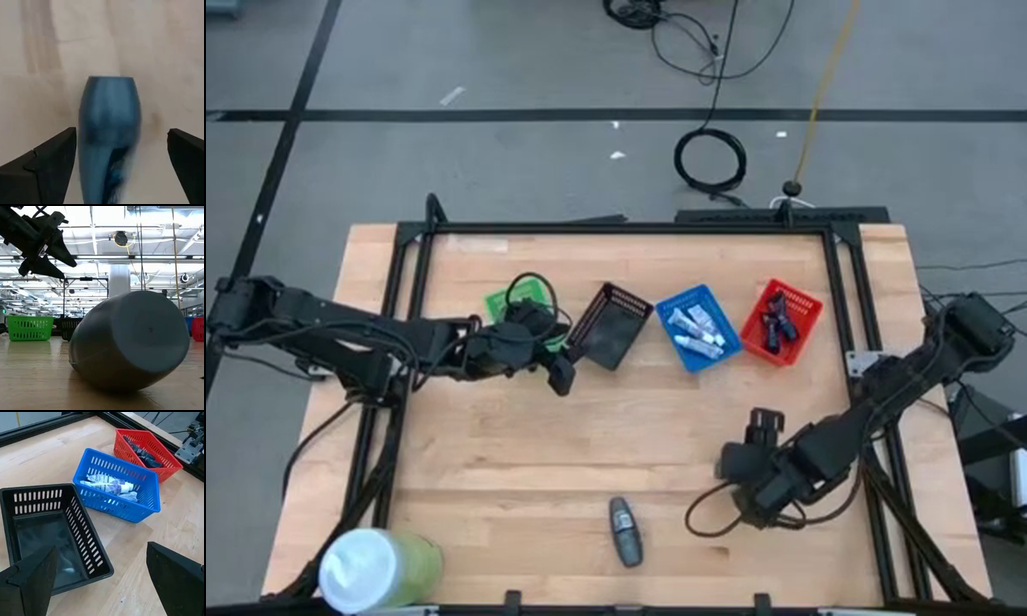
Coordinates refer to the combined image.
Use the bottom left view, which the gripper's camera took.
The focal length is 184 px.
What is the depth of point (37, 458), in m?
0.394
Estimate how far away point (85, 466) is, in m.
0.370
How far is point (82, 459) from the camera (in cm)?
33.3
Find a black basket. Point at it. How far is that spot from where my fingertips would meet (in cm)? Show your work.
Where the fingertips would meet: pixel (101, 548), depth ≈ 11.0 cm
Black basket: pixel (52, 539), depth ≈ 28.2 cm
Forward = object depth − fingertip depth = 28.2 − 11.0 = 17.2 cm
Right of the fingertips ≈ -5.9 cm
Down from the fingertips ≈ 1.7 cm
Distance = √(forward² + right² + down²) = √(17.2² + (-5.9)² + 1.7²) = 18.3 cm
